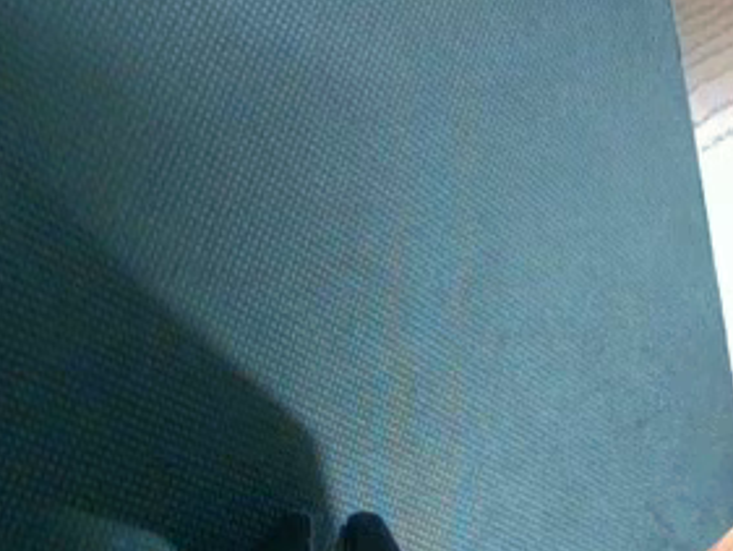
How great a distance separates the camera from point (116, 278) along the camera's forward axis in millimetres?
99

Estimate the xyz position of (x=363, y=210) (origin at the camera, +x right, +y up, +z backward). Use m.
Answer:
(-0.001, 0.010, -0.128)

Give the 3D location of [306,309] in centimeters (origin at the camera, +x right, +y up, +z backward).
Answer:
(-0.9, -0.5, -11.8)

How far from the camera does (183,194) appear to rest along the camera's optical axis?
0.107 m

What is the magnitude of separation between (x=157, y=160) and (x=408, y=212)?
0.147ft

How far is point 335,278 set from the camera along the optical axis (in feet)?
0.403

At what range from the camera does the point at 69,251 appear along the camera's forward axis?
0.096 m

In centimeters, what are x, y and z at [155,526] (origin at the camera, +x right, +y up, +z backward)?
(-2.5, -2.9, -9.9)

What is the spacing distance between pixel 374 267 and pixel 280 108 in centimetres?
2.8

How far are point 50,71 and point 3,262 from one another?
0.92 inches

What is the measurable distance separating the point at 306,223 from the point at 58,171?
0.036m

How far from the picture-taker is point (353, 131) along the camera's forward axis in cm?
12.9

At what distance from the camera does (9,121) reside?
9.3cm

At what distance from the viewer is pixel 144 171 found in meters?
0.104

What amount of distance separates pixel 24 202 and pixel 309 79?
47 millimetres

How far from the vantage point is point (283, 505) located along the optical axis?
0.109 metres

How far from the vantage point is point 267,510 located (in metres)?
0.108
